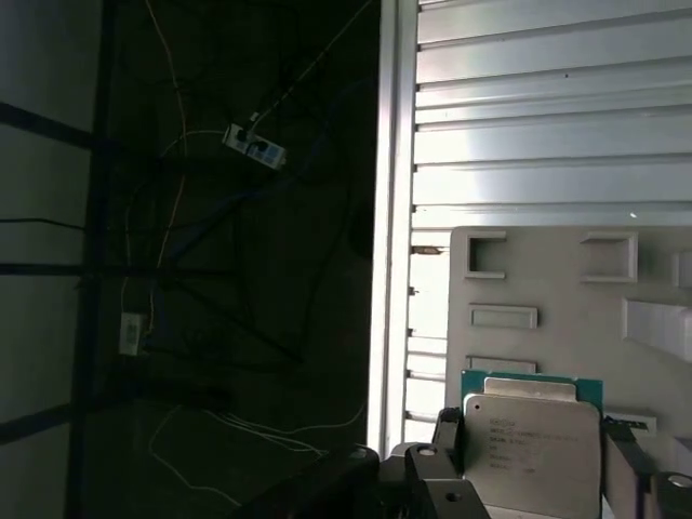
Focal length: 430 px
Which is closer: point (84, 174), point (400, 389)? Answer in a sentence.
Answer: Looking at point (84, 174) and point (400, 389), the camera sits closer to point (400, 389).
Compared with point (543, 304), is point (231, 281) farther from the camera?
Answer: Yes
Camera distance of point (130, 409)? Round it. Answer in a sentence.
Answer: The distance from the camera to point (130, 409) is 5 feet.
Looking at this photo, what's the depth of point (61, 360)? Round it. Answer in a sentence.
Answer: Looking through the camera, point (61, 360) is about 4 feet away.
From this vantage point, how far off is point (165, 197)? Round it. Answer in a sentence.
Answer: Relative to the camera, point (165, 197) sits at a depth of 5 feet.
